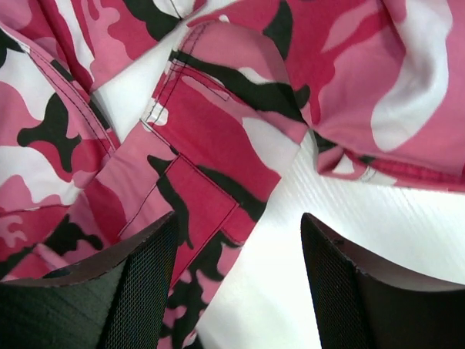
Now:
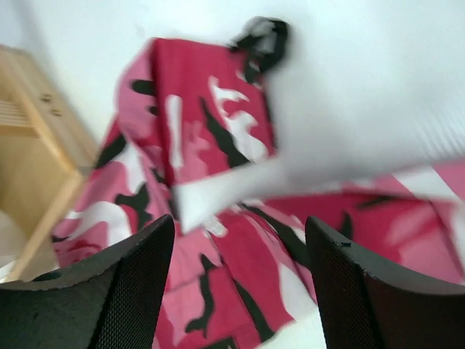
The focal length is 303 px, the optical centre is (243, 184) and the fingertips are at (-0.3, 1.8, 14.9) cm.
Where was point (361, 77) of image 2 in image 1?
out of view
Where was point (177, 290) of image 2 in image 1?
[139, 212]
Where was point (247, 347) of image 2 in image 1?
[243, 234]
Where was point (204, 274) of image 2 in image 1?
[160, 177]
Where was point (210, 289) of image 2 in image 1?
[175, 191]
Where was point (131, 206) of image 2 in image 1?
[46, 141]
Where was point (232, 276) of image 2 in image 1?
[194, 163]
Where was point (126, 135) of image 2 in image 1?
[2, 27]
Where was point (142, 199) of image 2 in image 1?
[59, 121]
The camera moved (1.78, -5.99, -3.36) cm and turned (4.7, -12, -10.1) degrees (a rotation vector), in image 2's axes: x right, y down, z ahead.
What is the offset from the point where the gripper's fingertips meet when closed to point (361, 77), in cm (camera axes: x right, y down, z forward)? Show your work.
In image 1: out of view, so can't triangulate
Depth by eye: about 24.1 cm
Right of the camera = (x - centre x) * depth / focal length = (361 - 243) * 24.1 / 303 = 9.4 cm
Down from the camera = (y - centre y) * depth / focal length = (77 - 184) * 24.1 / 303 = -8.5 cm
From the fingertips = (right, down, depth) - fingertips = (9.4, -8.5, 24.1) - (-0.3, 1.8, 14.9) = (9.7, -10.3, 9.2) cm
Between the fingers? no
